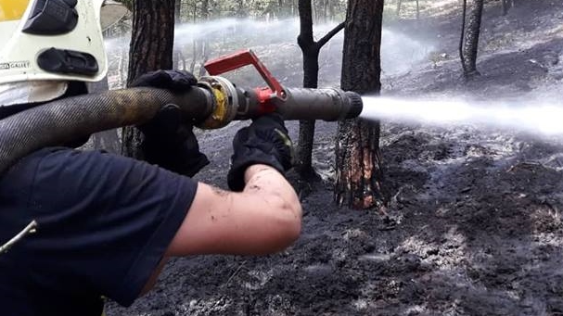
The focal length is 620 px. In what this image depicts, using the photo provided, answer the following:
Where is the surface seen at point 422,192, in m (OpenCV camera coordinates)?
(1.46, 0.36, 6.46)

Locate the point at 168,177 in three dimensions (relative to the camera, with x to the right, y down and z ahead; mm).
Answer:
(-276, 47, 1513)

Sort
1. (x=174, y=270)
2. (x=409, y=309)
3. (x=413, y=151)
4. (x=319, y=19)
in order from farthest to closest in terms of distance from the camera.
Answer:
(x=319, y=19), (x=413, y=151), (x=174, y=270), (x=409, y=309)

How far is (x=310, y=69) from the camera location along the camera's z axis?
22.8ft

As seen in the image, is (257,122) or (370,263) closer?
(257,122)

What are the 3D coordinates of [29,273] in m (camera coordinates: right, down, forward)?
(-0.58, 0.27, 1.44)

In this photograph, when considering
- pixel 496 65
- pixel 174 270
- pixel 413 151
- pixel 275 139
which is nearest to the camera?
pixel 275 139

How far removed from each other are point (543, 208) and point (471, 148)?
5.65 ft

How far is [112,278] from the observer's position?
1450 millimetres

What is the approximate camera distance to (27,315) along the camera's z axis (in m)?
1.48

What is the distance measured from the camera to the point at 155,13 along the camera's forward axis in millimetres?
5005

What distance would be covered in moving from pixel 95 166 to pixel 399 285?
3.83 meters

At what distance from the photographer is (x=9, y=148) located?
141 cm

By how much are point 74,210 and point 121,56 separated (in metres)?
22.2

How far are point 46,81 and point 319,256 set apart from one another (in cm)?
405

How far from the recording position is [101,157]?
148 centimetres

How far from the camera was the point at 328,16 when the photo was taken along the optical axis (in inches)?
1286

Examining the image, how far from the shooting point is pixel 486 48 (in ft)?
47.9

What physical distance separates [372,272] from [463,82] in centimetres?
651

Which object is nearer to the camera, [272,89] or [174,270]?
[272,89]

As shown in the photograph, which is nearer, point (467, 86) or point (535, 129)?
point (535, 129)

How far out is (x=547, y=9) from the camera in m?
16.5

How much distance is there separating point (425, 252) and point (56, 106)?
13.9ft
